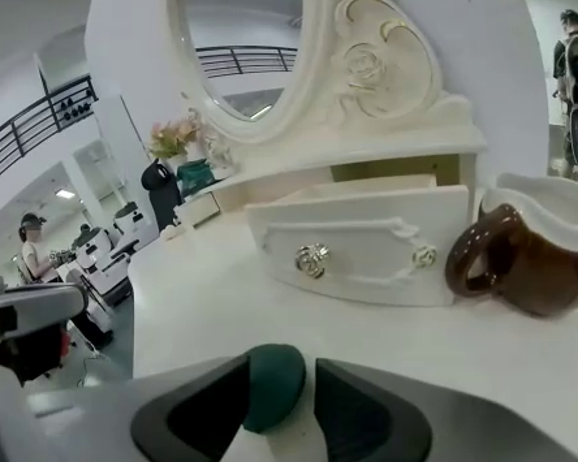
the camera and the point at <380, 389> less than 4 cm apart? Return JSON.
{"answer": false}
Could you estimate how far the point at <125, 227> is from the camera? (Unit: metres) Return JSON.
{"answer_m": 2.193}
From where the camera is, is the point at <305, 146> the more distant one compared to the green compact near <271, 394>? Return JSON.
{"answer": true}
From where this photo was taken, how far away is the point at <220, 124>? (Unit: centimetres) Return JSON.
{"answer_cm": 50.3}
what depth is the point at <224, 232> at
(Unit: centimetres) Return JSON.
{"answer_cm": 41.1}
